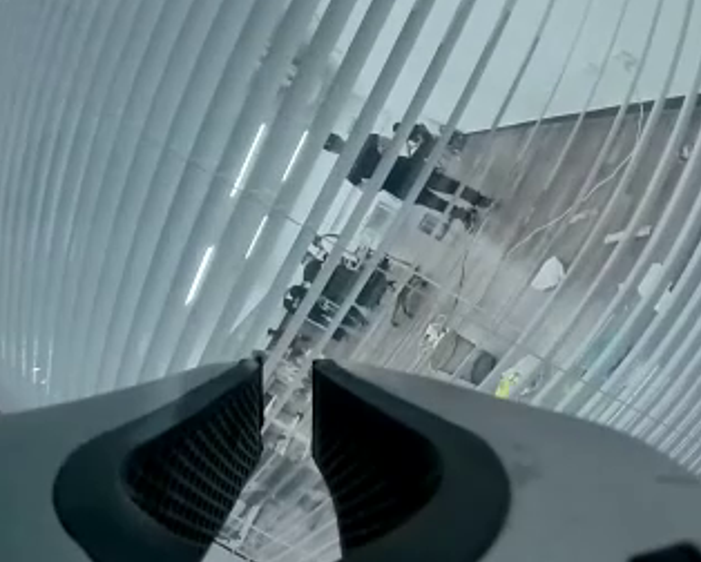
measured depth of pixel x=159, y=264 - 0.228m.
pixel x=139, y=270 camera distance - 0.233m.
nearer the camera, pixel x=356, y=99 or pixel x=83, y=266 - Pixel x=356, y=99.
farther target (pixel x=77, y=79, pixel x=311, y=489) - Pixel x=311, y=489.
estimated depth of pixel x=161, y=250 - 0.223m.
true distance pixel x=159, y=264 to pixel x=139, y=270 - 0.023m.
